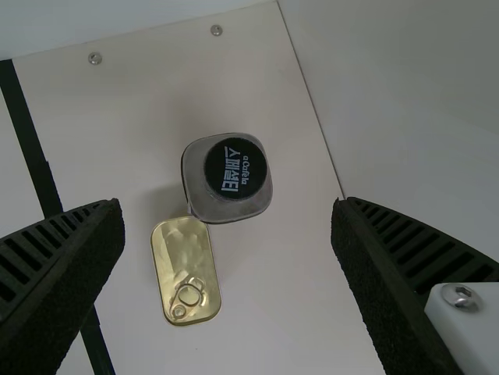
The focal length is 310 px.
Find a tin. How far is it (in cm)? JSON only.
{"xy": [186, 269], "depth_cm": 28.9}
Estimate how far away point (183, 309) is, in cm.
28.6
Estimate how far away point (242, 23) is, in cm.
36.6
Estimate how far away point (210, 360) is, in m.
0.329
